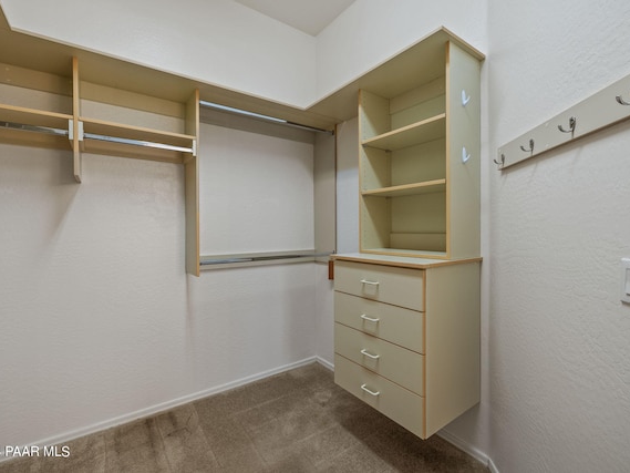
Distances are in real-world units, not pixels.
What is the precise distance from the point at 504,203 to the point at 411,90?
3.06 feet

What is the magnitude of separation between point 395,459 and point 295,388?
3.07ft

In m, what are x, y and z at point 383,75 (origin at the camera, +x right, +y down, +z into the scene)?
(0.39, -0.91, 1.70)

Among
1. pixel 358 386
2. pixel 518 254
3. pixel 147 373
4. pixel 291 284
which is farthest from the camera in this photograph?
pixel 291 284

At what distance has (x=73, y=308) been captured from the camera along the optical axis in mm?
1803

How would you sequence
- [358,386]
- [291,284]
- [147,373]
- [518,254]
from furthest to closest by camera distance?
[291,284] → [147,373] → [358,386] → [518,254]

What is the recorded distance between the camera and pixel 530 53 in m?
1.22

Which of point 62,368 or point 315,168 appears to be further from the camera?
point 315,168

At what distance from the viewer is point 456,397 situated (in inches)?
57.1

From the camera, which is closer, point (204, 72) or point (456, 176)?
point (456, 176)

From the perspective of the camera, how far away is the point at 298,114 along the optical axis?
2.33 meters

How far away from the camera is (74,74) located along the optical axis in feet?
5.04

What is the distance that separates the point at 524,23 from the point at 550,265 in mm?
996

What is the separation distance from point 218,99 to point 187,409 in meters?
2.14

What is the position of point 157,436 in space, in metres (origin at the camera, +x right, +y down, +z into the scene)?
(-0.94, 1.20, 1.81)

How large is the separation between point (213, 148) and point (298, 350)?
1866 mm

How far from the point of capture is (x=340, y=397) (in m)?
2.21

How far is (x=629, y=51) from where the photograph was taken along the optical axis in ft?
2.61

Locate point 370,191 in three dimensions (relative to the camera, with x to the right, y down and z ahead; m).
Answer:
(0.34, -0.28, 1.85)

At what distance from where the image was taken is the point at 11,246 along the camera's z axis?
165 cm

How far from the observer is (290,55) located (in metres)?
2.59

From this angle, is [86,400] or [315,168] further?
[315,168]

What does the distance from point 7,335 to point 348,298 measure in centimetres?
187
